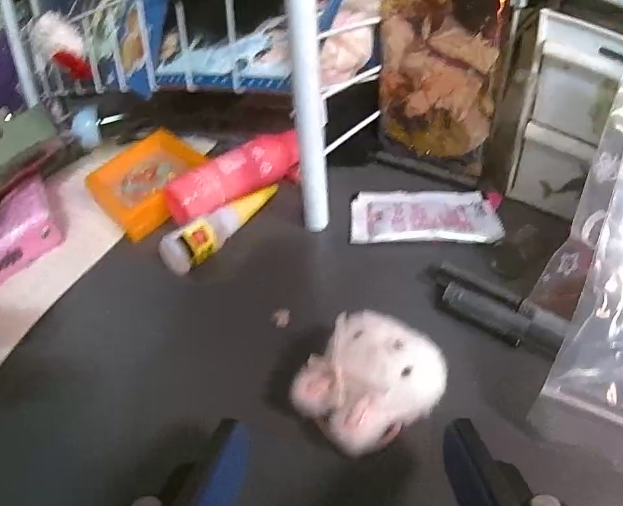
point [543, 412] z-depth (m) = 0.12
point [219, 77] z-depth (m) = 0.21
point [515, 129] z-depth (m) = 0.21
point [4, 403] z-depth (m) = 0.15
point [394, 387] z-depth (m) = 0.12
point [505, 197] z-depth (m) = 0.24
